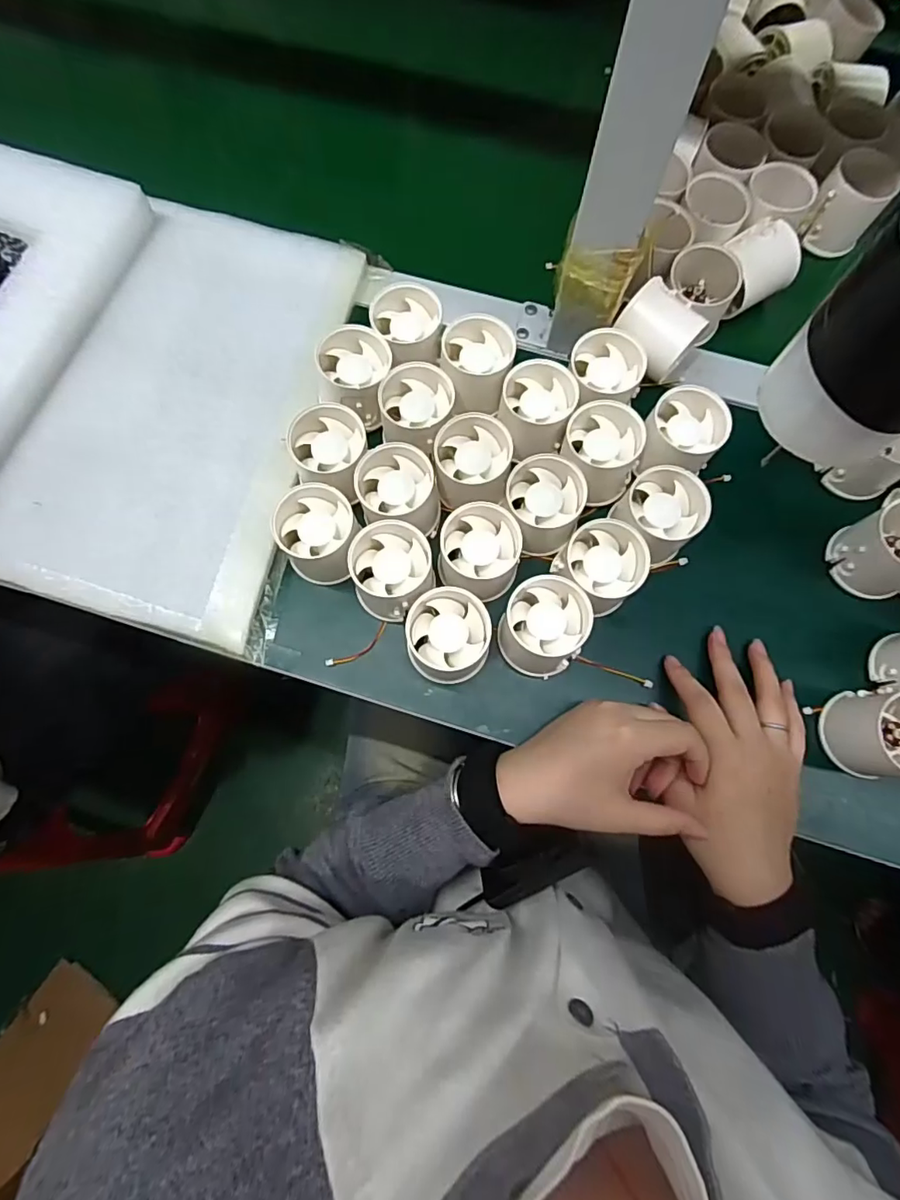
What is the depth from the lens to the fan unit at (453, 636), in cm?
35.5
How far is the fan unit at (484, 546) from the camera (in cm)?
36.1
